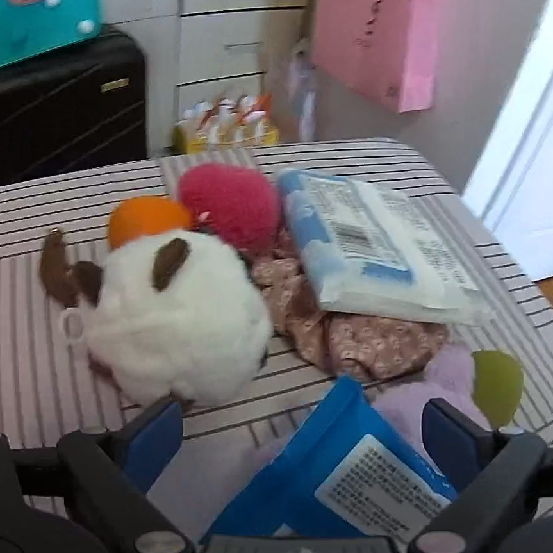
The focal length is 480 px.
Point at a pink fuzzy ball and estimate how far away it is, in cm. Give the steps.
Pixel: (232, 201)
Endpoints: (177, 185), (280, 221)
Size in pixels = √((280 − 177)² + (221 − 185)²) = 109 px
Real size ≈ 6.5 cm
Distance = focal length × real size / size in pixels = 480 × 6.5 / 109 = 28.6 cm
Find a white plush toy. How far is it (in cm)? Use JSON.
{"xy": [175, 317], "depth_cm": 17.4}
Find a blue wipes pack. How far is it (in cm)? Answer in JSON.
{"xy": [392, 487], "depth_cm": 15.7}
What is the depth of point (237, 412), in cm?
22.1
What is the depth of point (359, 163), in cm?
37.7
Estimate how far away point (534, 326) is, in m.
0.296
